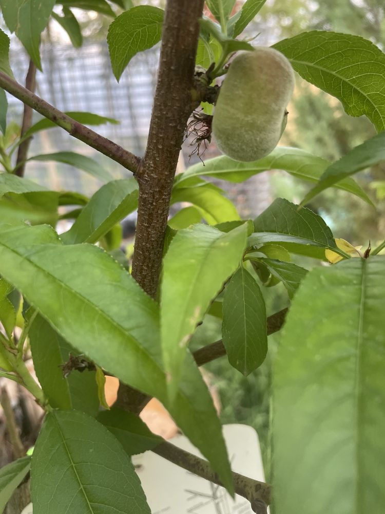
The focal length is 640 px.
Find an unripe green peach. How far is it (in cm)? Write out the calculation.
Location: (253, 104)
Edge pixels: (236, 159), (270, 48)
Span in pixels = sqrt((270 - 236)^2 + (159 - 48)^2) = 116 px
True span ≈ 3.6 cm
Distance = focal length * true span / span in pixels = 640 * 3.6 / 116 = 19.9 cm
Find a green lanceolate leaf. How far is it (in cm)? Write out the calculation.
Location: (270, 162)
Edge pixels: (176, 176), (363, 189)
Span in pixels = sqrt((363 - 176)^2 + (189 - 176)^2) = 187 px
True span ≈ 8.1 cm
Distance = focal length * true span / span in pixels = 640 * 8.1 / 187 = 27.7 cm
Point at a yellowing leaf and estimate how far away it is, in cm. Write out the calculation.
Location: (101, 387)
Edge pixels: (98, 366), (104, 408)
Span in pixels = sqrt((104 - 98)^2 + (408 - 366)^2) = 42 px
True span ≈ 1.6 cm
Distance = focal length * true span / span in pixels = 640 * 1.6 / 42 = 24.4 cm
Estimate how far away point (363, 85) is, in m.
0.222
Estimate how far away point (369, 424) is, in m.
0.165
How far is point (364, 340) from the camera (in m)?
0.175
